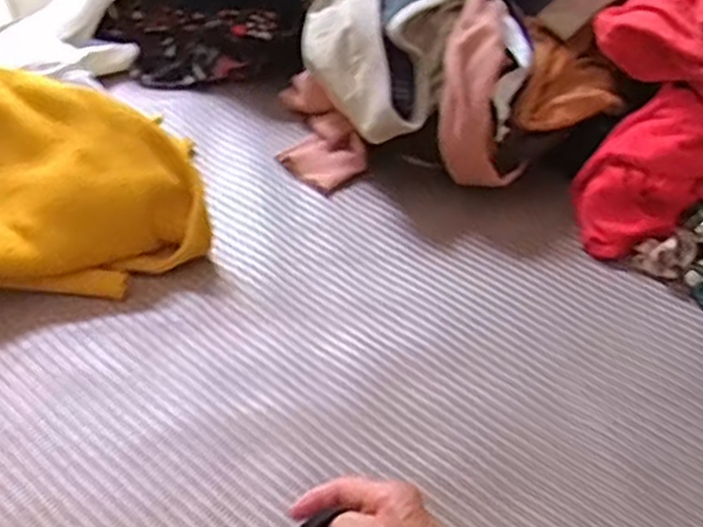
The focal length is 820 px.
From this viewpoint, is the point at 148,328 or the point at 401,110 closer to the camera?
the point at 148,328

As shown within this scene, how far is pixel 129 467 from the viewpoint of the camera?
23.91 inches

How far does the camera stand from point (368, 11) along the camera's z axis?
78.9 centimetres

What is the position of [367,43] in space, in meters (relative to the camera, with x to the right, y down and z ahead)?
(0.015, -0.215, 0.791)

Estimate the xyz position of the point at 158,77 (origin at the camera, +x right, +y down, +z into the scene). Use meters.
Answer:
(-0.226, -0.218, 0.949)

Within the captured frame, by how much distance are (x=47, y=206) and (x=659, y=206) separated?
560 mm

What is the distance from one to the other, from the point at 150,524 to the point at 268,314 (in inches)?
8.36

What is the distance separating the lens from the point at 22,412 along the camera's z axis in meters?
0.63

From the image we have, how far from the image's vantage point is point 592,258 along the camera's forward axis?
79.7 centimetres

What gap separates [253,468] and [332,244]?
247 mm

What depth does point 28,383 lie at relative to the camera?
0.65 meters

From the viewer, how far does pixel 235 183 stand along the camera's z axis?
2.743 feet

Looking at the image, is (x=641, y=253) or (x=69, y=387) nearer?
(x=69, y=387)

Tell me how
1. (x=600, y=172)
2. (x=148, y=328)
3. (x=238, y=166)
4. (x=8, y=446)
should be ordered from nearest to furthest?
(x=8, y=446), (x=148, y=328), (x=600, y=172), (x=238, y=166)

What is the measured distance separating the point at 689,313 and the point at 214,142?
0.50m

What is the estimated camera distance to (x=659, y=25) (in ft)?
2.49

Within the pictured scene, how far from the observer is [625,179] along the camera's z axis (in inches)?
30.05

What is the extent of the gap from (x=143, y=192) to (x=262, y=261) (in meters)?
0.13

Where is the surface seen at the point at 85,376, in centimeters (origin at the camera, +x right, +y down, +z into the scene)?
(-21.4, 9.1, 66.1)

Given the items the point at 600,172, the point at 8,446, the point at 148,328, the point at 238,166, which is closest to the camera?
the point at 8,446

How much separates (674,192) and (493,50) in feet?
0.72

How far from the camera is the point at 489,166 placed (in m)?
0.79

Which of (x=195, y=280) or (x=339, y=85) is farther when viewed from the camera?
(x=339, y=85)
